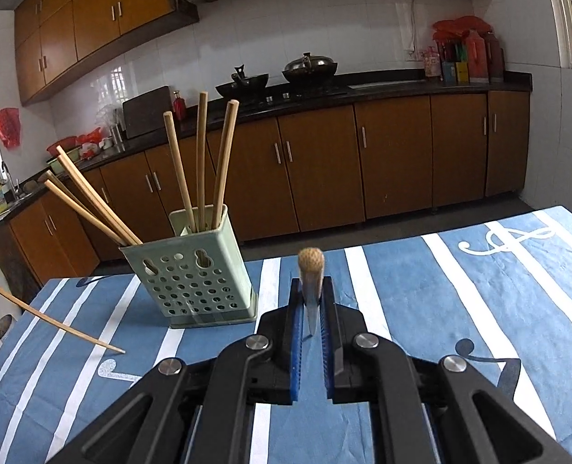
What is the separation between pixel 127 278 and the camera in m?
0.502

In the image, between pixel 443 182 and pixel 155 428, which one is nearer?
pixel 155 428

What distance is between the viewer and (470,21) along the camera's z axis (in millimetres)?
1209

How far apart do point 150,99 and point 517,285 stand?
222.6cm

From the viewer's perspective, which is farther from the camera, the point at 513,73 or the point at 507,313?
the point at 513,73

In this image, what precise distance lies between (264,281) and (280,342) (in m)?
0.345

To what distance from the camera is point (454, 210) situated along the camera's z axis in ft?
5.137

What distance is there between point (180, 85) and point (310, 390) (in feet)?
6.804

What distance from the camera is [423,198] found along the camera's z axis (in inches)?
59.41

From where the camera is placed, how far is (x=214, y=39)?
1581mm

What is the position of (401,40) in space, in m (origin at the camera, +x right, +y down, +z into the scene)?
(0.775, -1.329, 1.511)

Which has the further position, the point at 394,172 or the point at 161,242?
the point at 394,172

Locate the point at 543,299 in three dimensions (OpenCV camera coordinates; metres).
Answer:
(0.333, 0.098, 0.248)

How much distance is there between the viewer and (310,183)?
1.496 meters

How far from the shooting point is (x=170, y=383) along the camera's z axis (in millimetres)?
64

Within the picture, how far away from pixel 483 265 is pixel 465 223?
133.1cm

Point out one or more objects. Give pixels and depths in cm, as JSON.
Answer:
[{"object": "blue striped tablecloth", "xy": [518, 308], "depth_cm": 25.8}, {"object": "pale green perforated utensil holder", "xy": [190, 273], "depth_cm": 31.4}]

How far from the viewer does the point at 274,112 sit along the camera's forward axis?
1304mm
